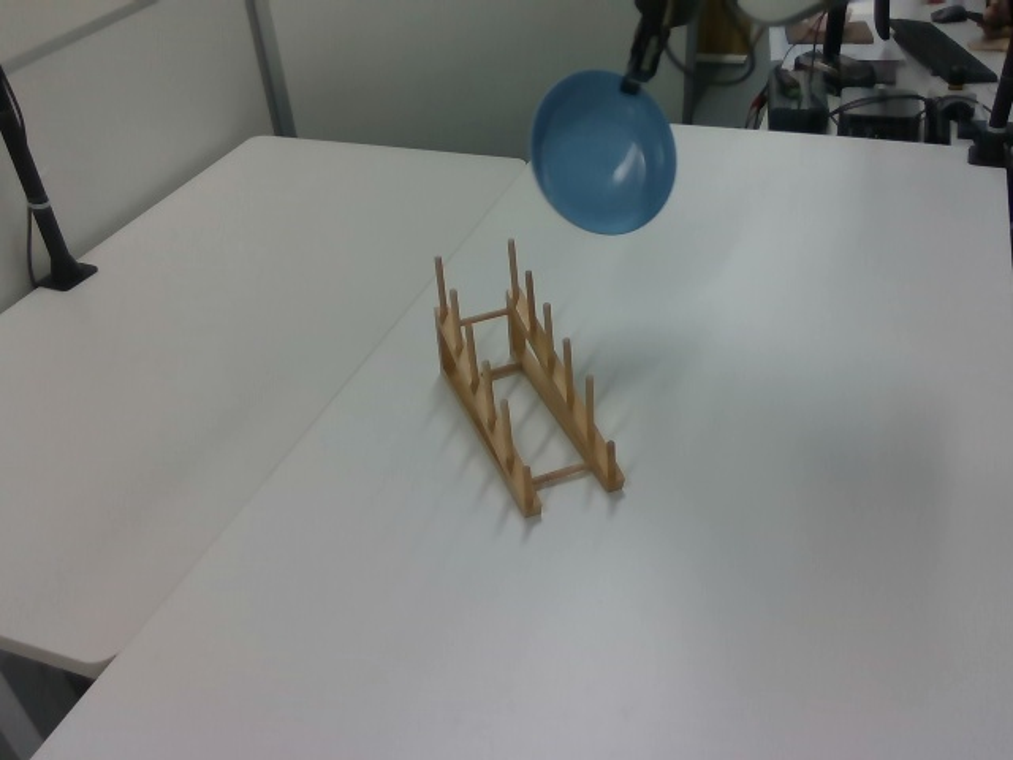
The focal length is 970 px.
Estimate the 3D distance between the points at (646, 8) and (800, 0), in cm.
21.6
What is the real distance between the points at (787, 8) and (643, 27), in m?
0.235
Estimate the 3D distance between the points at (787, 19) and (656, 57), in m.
0.240
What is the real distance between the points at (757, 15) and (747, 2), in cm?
1.6
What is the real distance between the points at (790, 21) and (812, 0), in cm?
3.3
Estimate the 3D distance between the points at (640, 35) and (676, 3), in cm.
7.3
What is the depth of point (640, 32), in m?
1.088
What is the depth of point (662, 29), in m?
1.055
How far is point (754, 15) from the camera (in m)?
0.898
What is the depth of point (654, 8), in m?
1.038
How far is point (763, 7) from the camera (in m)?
0.883
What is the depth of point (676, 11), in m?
1.034
